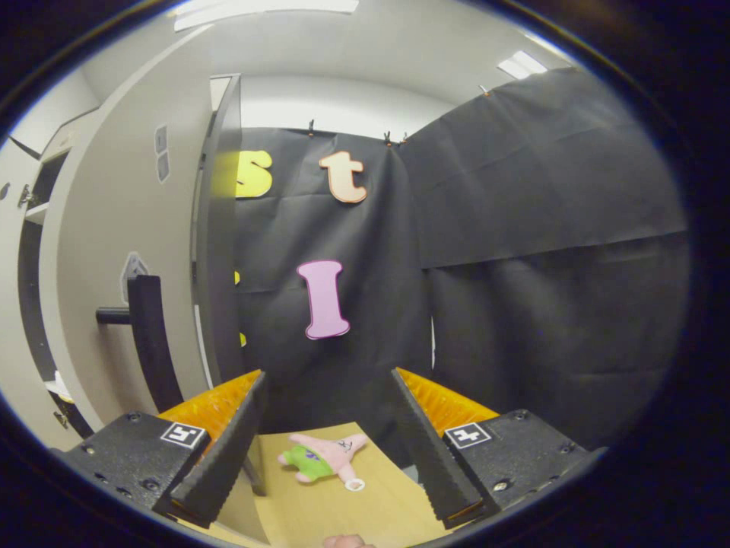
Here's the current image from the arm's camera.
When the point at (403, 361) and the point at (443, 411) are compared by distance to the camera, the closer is the point at (443, 411).
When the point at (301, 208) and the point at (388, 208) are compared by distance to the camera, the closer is the point at (301, 208).
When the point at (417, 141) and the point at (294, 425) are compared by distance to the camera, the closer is the point at (294, 425).
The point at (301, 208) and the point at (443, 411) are 89.4 cm apart.
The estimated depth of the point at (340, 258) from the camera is 90.1 cm.
